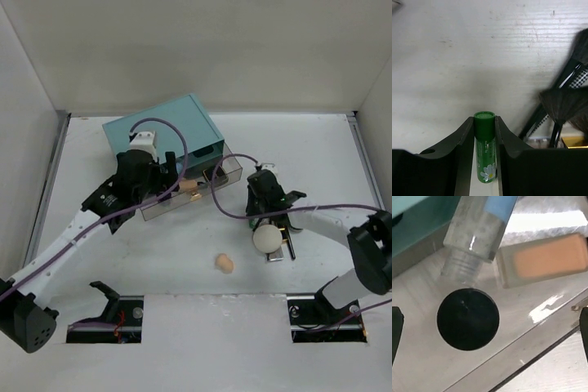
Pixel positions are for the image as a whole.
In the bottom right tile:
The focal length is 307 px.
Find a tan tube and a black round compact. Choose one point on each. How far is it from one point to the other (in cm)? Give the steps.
Tan tube: pixel (548, 260), depth ≈ 23.3 cm
Black round compact: pixel (468, 318), depth ≈ 21.9 cm
Difference in the image plane ≈ 7.3 cm
Depth difference = 23.3 − 21.9 = 1.4 cm
Total distance = √(difference in the image plane² + depth difference²) = √(7.3² + 1.4²) = 7.4 cm
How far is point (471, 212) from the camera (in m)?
0.218
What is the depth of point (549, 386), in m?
0.342
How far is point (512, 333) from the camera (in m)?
0.341
